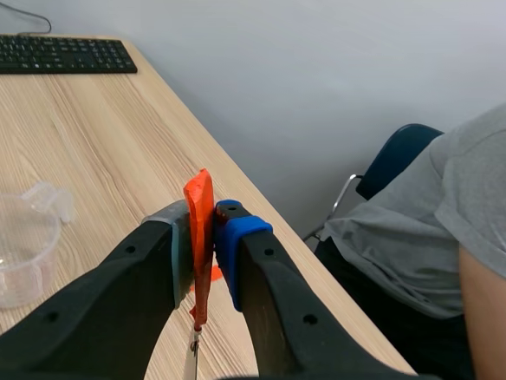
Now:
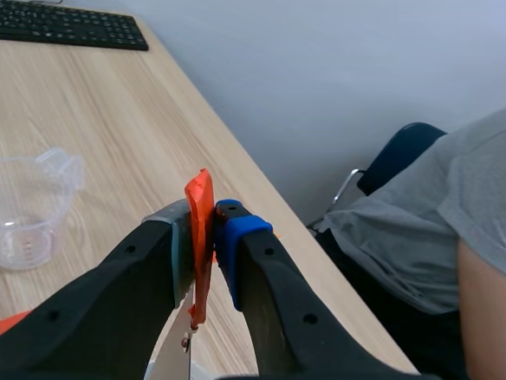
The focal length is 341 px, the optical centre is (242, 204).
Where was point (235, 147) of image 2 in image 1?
[227, 164]
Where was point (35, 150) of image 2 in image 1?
[26, 183]
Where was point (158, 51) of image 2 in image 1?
[147, 72]
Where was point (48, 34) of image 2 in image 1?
[36, 65]
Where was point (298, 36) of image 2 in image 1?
[285, 47]
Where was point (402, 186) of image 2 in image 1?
[399, 191]
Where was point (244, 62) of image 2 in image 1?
[234, 77]
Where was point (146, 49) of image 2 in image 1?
[135, 71]
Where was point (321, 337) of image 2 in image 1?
on the gripper
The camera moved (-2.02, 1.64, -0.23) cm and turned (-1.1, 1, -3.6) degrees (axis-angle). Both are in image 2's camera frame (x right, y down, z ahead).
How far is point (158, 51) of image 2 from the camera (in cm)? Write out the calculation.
In image 1: (147, 72)
Lens distortion: small
Without the rotation = (147, 72) rotated by (1.1, -1, 3.6) degrees = (149, 58)
Parallax in x = 149 − 158 = -9 px, too small to triangulate
Depth by eye ≈ 73.0 cm
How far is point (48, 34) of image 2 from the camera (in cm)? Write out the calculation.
In image 1: (36, 65)
Lens distortion: small
Without the rotation = (36, 65) rotated by (1.1, -1, 3.6) degrees = (36, 43)
Parallax in x = 36 − 48 = -12 px
Pixels from centre = 36 − 242 = -206 px
Depth = (focal length × move right − pixels from centre × move ahead) ÷ parallax = (341 × (-2.02) − (-206) × (-0.23)) ÷ (-12) = (-688.82 − 47.38) ÷ (-12) = -736.2 ÷ (-12) = 61.4 cm
